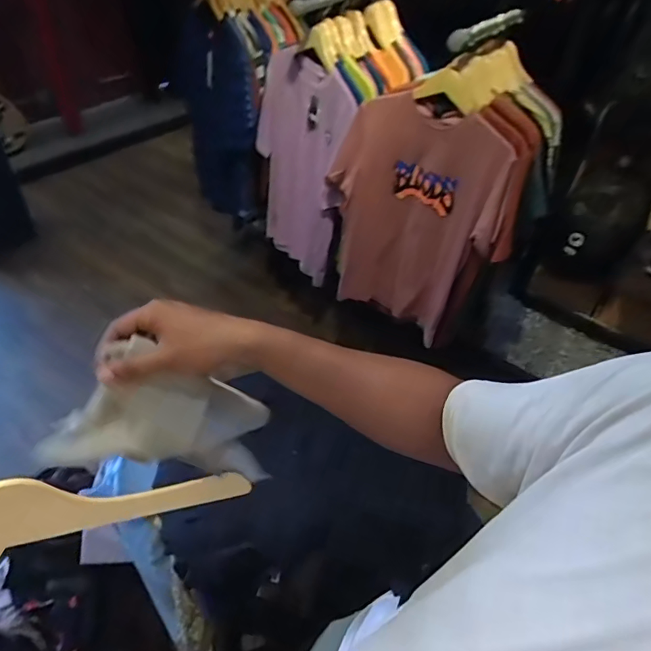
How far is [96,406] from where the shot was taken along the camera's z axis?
456 mm

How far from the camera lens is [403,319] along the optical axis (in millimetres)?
1660

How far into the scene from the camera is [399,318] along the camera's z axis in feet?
5.483

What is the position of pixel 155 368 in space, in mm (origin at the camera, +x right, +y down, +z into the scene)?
(-156, 40, 437)

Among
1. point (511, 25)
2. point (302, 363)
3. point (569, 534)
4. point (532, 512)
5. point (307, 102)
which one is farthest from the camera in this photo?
point (307, 102)

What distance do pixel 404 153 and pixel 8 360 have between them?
1.732m

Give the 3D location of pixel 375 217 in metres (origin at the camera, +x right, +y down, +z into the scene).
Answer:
(0.150, -0.325, 1.438)

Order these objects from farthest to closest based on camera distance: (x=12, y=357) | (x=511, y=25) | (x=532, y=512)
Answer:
(x=12, y=357), (x=511, y=25), (x=532, y=512)

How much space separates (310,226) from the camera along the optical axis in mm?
1772

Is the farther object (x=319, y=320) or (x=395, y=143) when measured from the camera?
(x=319, y=320)

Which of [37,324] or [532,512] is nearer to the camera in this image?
[532,512]

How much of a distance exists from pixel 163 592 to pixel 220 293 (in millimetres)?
1392

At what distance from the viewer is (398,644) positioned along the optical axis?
361 mm

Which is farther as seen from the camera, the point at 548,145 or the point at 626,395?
the point at 548,145

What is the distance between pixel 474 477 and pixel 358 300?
127.3cm

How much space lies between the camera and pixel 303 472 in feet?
3.200

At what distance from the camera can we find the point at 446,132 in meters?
1.171

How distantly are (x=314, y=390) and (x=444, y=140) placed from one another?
3.094ft

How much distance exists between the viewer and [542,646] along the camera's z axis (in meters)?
0.250

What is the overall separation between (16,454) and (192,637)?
85.0 centimetres

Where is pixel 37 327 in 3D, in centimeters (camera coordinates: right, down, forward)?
(-123.4, 0.7, 203.6)

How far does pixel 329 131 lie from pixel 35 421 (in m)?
1.379

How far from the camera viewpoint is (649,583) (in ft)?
0.742
